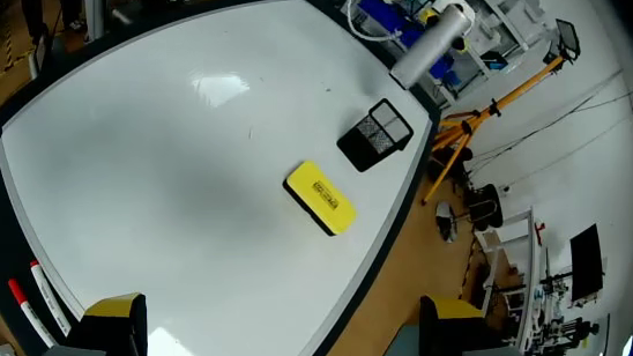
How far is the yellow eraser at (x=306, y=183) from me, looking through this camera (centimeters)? I'd estimate 33.0 centimeters.
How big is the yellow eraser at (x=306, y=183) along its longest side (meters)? About 0.108 meters.
